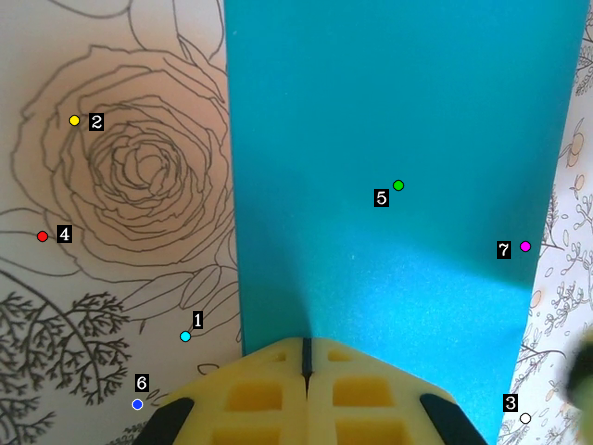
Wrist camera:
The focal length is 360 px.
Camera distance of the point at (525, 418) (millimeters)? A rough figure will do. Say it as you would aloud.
two hundred millimetres

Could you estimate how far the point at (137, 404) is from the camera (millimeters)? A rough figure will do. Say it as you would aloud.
seventy-four millimetres

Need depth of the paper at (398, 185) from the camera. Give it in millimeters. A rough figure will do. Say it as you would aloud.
ninety-seven millimetres

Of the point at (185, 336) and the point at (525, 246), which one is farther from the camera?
the point at (525, 246)

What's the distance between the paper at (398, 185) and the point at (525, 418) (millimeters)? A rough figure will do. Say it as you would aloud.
one hundred eighty-six millimetres

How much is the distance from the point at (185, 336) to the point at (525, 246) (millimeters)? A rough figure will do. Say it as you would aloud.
one hundred thirty-six millimetres

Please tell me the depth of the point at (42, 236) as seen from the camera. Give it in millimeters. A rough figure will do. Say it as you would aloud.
fifty-eight millimetres

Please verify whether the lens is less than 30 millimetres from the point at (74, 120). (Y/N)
N

